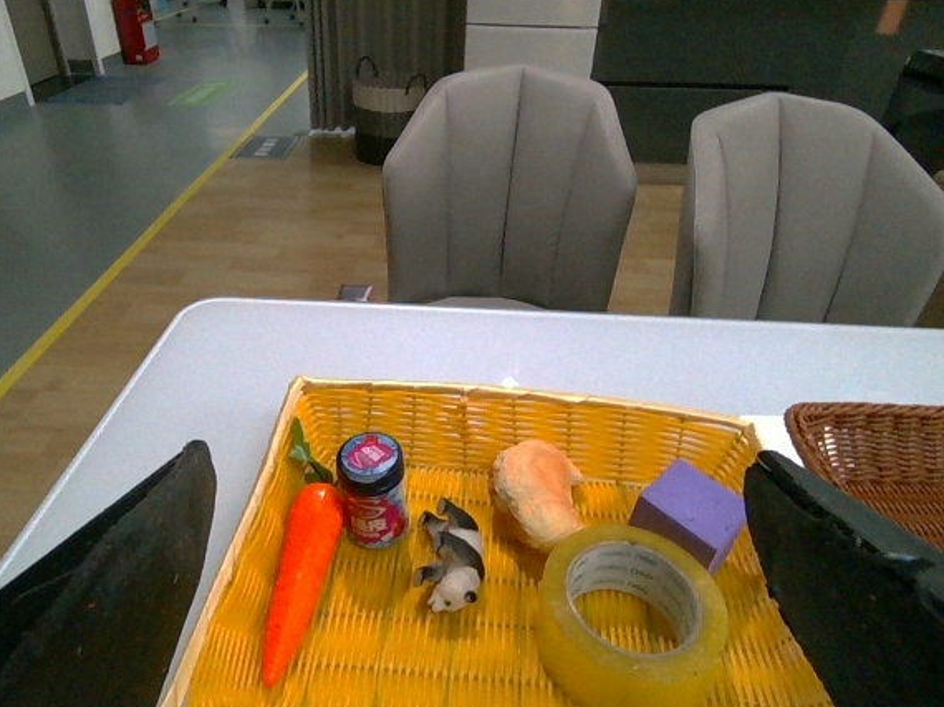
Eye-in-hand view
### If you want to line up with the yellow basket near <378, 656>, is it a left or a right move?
left

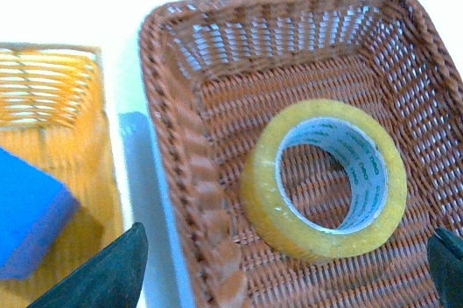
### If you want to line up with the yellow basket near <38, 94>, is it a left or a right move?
left

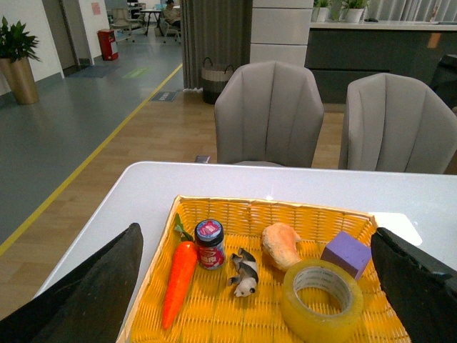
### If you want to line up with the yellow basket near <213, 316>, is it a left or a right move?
left

